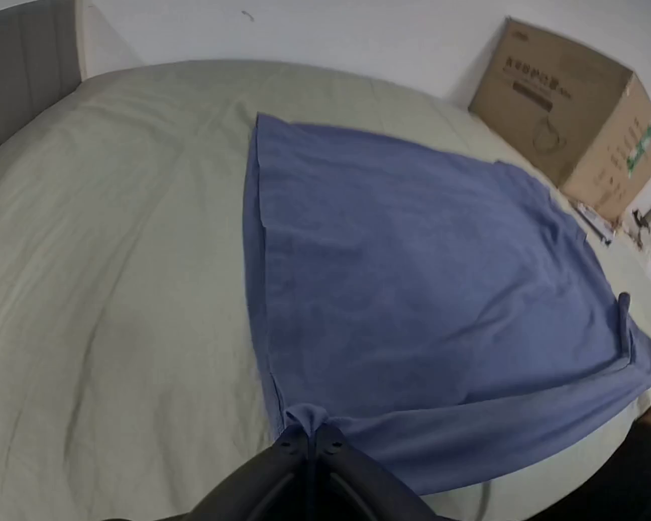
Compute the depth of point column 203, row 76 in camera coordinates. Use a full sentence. Along the camera's viewing axis, point column 203, row 76 is 592 millimeters out.
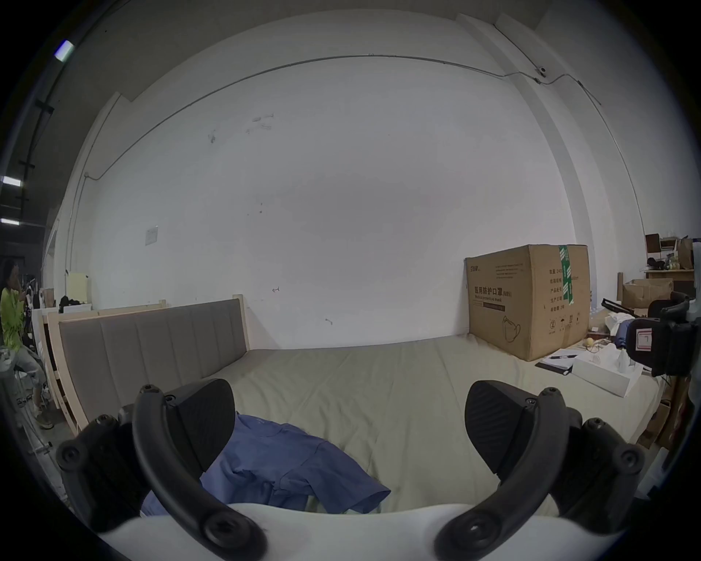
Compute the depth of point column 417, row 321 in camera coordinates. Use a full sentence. Along the camera's viewing axis, point column 417, row 321 is 1251 millimeters out.
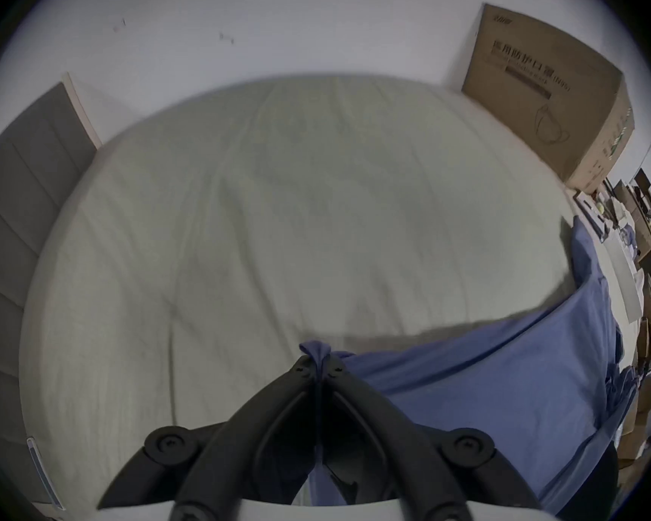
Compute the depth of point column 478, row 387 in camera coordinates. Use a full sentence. Along the camera's viewing axis, point column 478, row 387 is 127 millimeters out.
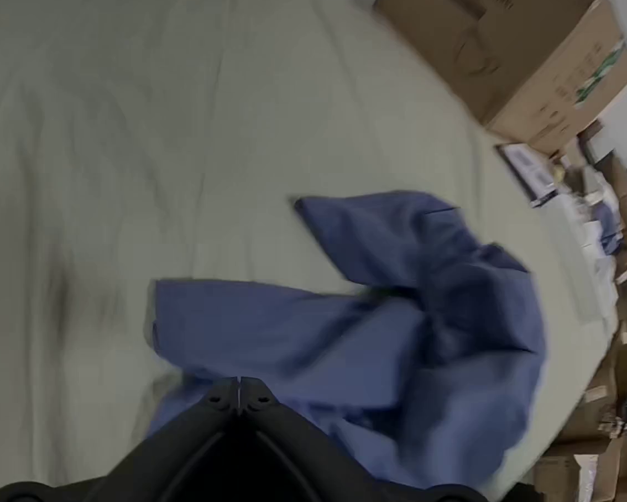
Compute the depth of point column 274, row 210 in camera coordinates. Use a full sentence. Along the camera's viewing axis, point column 274, row 210 is 293 millimeters out.
